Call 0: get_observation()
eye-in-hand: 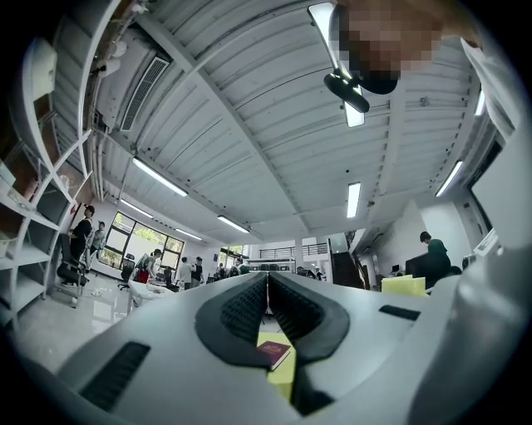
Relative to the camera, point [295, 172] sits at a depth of 2.08 metres.
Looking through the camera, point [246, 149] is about 1.73 metres away.
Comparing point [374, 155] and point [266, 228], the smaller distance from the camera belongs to point [374, 155].
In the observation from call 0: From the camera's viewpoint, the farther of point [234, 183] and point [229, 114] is point [234, 183].
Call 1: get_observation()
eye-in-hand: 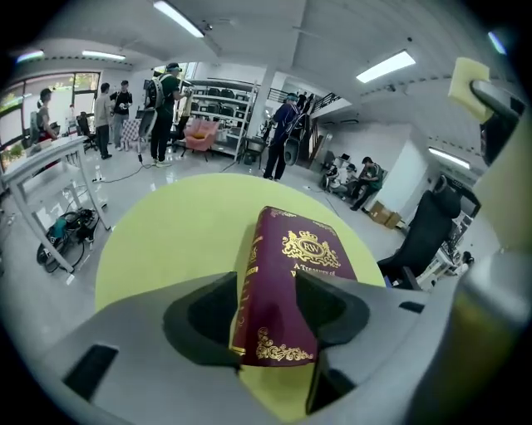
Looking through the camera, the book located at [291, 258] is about 0.15 metres away.
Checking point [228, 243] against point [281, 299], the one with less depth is point [281, 299].
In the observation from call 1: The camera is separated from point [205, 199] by 0.25 metres.
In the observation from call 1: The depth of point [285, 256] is 0.15 metres.
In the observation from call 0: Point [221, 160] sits 1.92 metres from the camera.
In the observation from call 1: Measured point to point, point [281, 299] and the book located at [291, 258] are 0.06 metres apart.
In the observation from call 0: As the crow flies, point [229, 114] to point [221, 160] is 0.87 metres.
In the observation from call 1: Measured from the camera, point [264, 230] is 0.18 metres away.
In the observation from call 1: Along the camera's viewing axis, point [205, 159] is 2.38 metres out.
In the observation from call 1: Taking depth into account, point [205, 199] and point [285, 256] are 0.20 metres apart.
